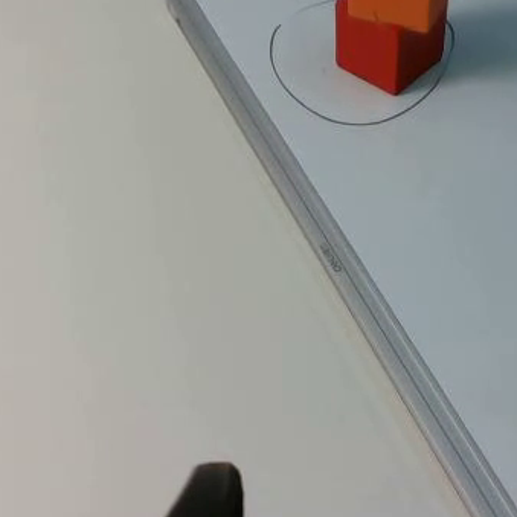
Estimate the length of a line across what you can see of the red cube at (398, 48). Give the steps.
Actual span ≈ 6.8 cm
Edges: (335, 40), (441, 55)
Span in the image = √((441 − 335)² + (55 − 40)²) = 107 px
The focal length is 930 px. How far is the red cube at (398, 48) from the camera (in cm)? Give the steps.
Depth = focal length × actual span / span in the image = 930 × 6.8 / 107 = 59.1 cm
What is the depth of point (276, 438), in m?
0.437
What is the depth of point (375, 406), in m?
0.446
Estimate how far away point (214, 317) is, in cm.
48.5
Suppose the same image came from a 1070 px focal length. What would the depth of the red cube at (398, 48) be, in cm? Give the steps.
Depth = focal length × actual span / span in the image = 1070 × 6.8 / 107 = 68.0 cm
